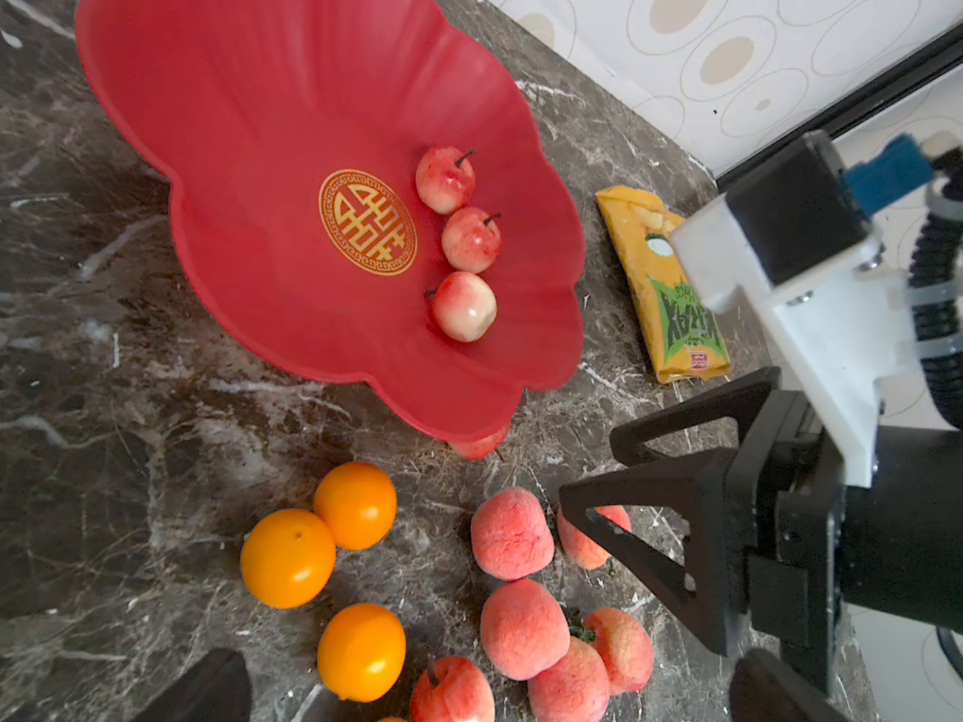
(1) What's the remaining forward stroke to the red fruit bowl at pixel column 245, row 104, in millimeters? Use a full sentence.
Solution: Only counting the approach direction, the red fruit bowl at pixel column 245, row 104 is forward of the fingertip plane by 209mm.
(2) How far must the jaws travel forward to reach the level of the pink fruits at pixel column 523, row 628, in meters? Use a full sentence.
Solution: For the fingertips to be even with the pink fruits at pixel column 523, row 628, the arm must advance 0.095m.
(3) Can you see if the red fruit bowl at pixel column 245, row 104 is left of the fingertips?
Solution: Yes.
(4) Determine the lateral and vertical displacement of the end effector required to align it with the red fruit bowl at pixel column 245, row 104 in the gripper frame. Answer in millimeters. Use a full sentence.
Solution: The in-plane displacement from the gripper axis to the red fruit bowl at pixel column 245, row 104 amounts to 116mm left and 97mm up.
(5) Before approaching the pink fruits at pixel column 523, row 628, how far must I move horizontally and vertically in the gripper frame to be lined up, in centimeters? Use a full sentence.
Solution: To line the gripper up with the pink fruits at pixel column 523, row 628 in its own frame, it should move 1.7cm right and 10.3cm down.
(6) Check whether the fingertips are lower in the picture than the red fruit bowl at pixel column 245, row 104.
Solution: Yes.
